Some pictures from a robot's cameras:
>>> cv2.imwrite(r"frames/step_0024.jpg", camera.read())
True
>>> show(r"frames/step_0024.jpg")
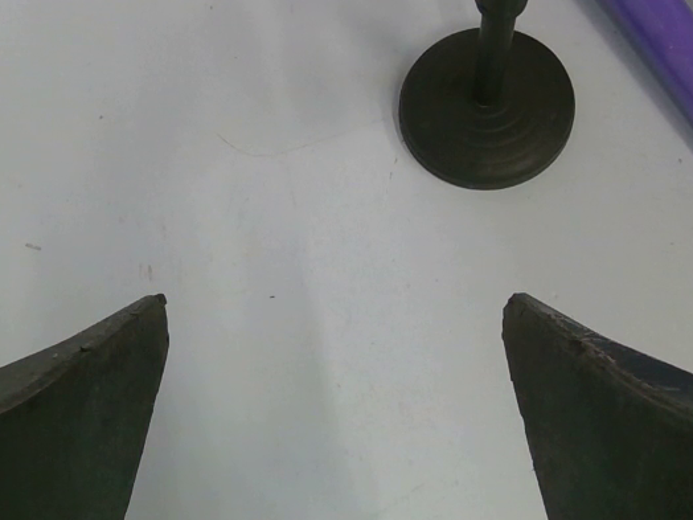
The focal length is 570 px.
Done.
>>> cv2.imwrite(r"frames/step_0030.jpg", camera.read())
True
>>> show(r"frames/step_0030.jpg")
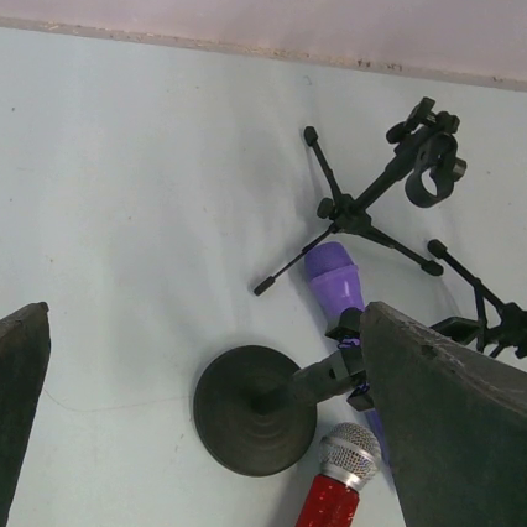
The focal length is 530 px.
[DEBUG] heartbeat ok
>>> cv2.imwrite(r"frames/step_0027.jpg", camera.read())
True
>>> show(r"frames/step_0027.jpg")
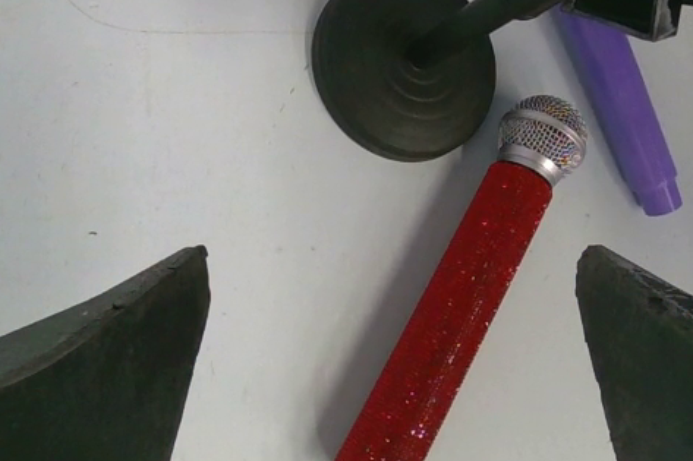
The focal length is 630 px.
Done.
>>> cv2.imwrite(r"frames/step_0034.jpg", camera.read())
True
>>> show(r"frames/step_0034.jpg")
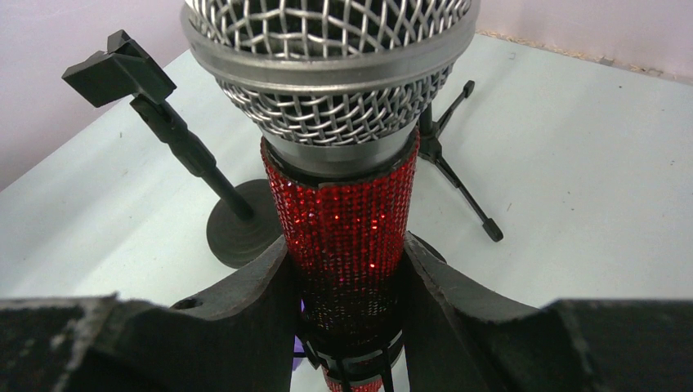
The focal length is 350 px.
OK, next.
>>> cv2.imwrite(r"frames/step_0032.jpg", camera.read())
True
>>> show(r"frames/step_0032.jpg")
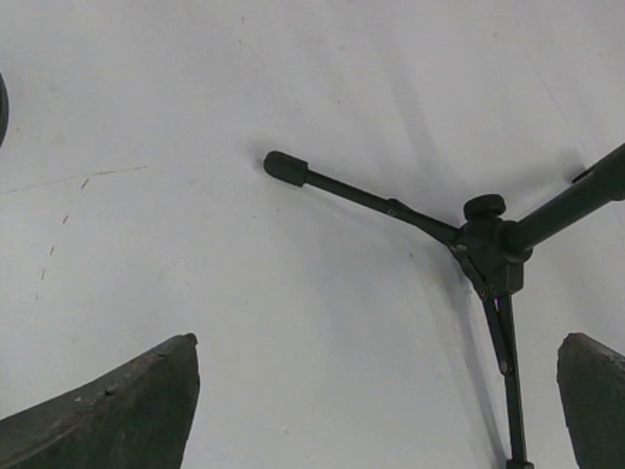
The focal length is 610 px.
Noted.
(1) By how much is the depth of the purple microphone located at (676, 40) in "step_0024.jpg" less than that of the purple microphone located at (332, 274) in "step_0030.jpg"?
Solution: 16.2 cm
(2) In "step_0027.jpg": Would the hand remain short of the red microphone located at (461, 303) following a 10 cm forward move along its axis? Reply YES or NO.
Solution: NO
